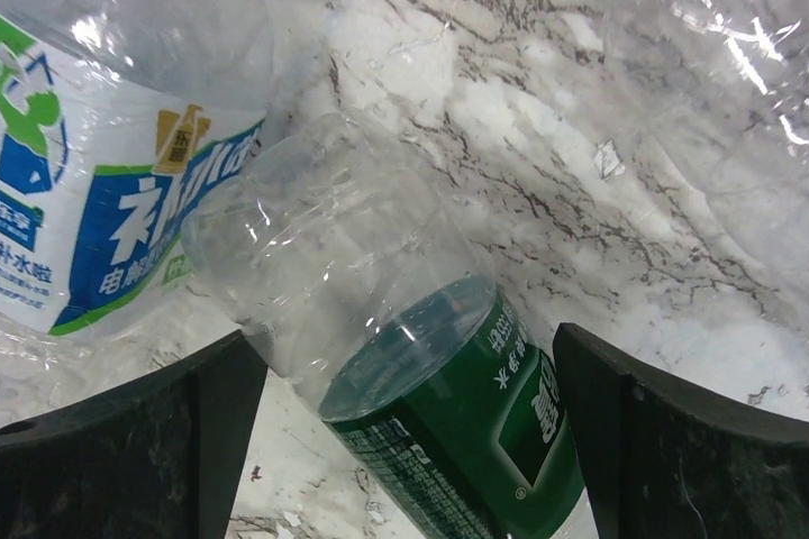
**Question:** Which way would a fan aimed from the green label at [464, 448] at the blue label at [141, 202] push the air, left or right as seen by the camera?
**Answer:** Left

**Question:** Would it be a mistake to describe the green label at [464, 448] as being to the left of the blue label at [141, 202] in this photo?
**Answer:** Yes

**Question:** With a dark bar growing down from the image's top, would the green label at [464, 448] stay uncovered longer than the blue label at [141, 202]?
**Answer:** Yes

